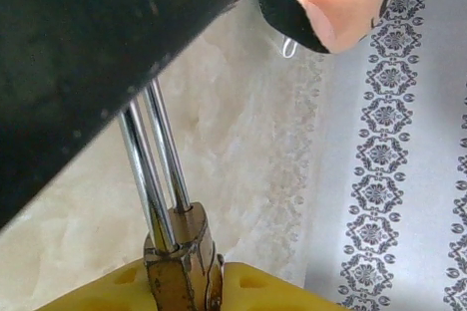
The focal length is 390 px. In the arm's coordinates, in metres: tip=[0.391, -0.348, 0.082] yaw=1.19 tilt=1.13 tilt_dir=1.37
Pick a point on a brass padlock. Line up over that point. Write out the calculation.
Brass padlock: pixel (179, 288)
Where the gripper would land: (9, 218)
Gap right in the image ≈ -0.018 m, after correcting for the viewing angle (in raw pixels, the point is right of the landing spot)
Gap up in the image ≈ 0.011 m, after correcting for the viewing angle (in raw pixels, the point is below the landing spot)
Image right, in the arm's axes = (cos(yaw), sin(yaw)) = (cos(1.19), sin(1.19)) = (0.372, 0.928)
Image up, in the arm's axes = (-sin(yaw), cos(yaw)) = (-0.928, 0.372)
Move = gap right × image right + gap up × image up = -0.018 × (0.372, 0.928) + 0.011 × (-0.928, 0.372) = (-0.017, -0.013) m
New position = tip + move = (0.391, -0.348) + (-0.017, -0.013) = (0.374, -0.361) m
Distance to move = √((-0.017)² + (-0.013)²) = 0.021 m
Lined up before moving (within 0.02 m)? 0.021 ≥ 0.02, so no
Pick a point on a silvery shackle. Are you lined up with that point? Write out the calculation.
Silvery shackle: pixel (145, 173)
Where the gripper would land: (9, 218)
Gap right in the image ≈ -0.017 m, after correcting for the viewing angle (in raw pixels, the point is right of the landing spot)
Gap up in the image ≈ 0.032 m
Image right, in the arm's axes = (cos(yaw), sin(yaw)) = (cos(1.19), sin(1.19)) = (0.372, 0.928)
Image up, in the arm's axes = (-sin(yaw), cos(yaw)) = (-0.928, 0.372)
Move = gap right × image right + gap up × image up = -0.017 × (0.372, 0.928) + 0.032 × (-0.928, 0.372) = (-0.036, -0.004) m
New position = tip + move = (0.391, -0.348) + (-0.036, -0.004) = (0.355, -0.352) m
Distance to move = √((-0.036)² + (-0.004)²) = 0.036 m
Lined up (within 0.02 m)? 0.036 ≥ 0.02, so no
